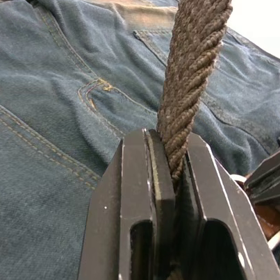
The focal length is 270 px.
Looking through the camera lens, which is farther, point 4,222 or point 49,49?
point 49,49

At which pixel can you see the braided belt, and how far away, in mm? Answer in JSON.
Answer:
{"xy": [198, 47], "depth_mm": 70}

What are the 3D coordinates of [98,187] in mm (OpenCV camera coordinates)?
(-10, 11, 65)

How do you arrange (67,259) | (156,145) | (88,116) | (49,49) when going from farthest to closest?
1. (49,49)
2. (88,116)
3. (67,259)
4. (156,145)

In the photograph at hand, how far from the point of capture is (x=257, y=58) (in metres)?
0.355

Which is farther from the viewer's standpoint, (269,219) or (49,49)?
(49,49)

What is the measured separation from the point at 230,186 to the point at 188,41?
0.135ft

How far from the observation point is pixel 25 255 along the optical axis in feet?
0.404

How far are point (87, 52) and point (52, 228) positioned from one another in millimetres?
177

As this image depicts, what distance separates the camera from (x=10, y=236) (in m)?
0.127

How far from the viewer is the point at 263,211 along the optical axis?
14.8 cm

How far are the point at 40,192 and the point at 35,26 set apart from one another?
17.9 cm

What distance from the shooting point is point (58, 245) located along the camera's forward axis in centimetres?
12.9

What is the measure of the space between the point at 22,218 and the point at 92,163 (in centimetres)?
5.0

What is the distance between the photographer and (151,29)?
0.338m

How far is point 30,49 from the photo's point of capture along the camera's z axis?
0.780 ft

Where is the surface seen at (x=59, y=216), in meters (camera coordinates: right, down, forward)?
(-0.041, 0.039, 0.140)

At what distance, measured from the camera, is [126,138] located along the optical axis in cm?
7.8
